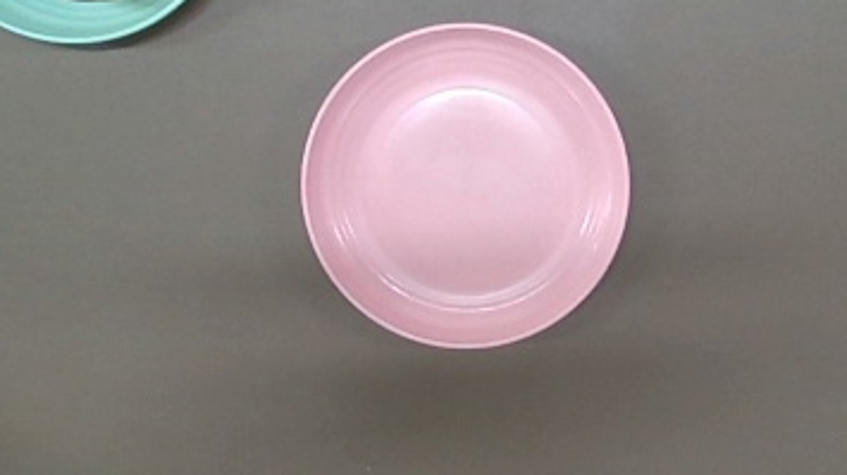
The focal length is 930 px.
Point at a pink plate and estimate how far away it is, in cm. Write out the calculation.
Pixel: (468, 168)
Opposite edges: (301, 186), (628, 186)
Size in pixels = 628 - 301 = 327 px
Real size ≈ 19.8 cm
Distance from the camera = focal length * real size / size in pixels = 930 * 19.8 / 327 = 56.3 cm
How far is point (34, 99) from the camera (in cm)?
57.4
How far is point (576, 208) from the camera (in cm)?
57.9
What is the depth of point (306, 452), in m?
0.605
